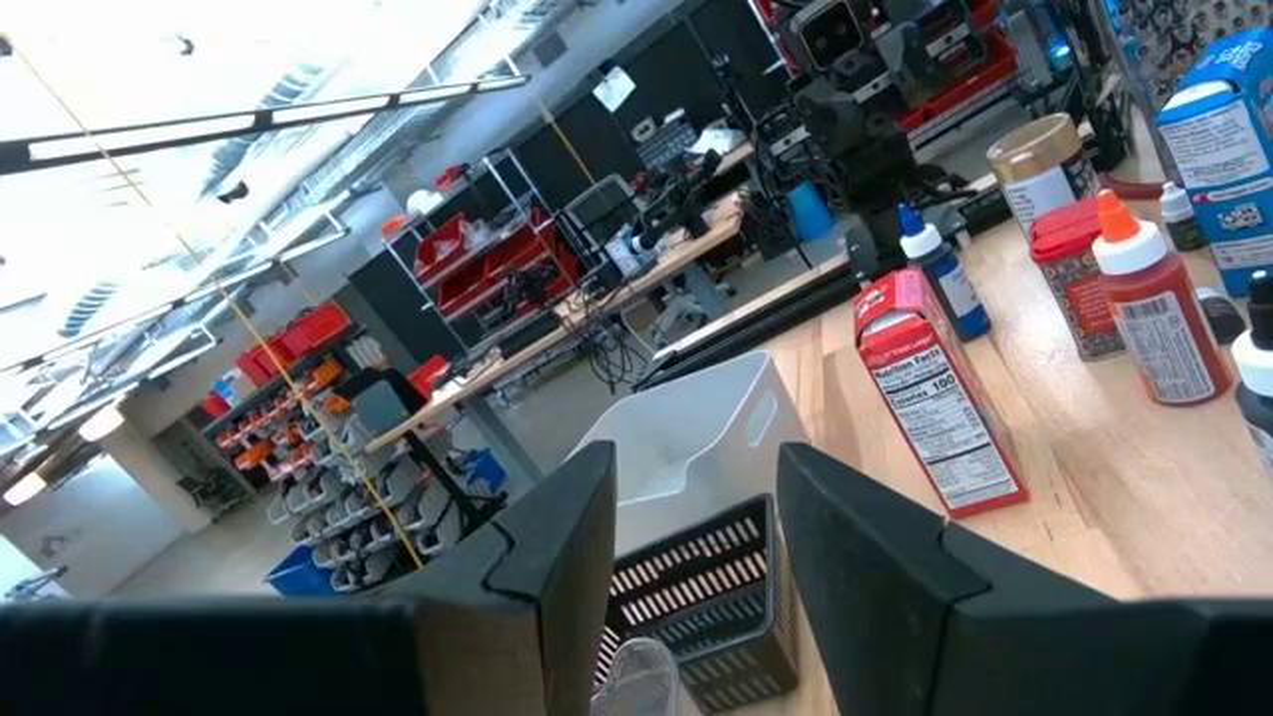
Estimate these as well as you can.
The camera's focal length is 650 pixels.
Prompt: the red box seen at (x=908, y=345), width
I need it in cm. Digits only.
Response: 4.4

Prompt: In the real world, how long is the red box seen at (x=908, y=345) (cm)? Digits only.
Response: 13.4

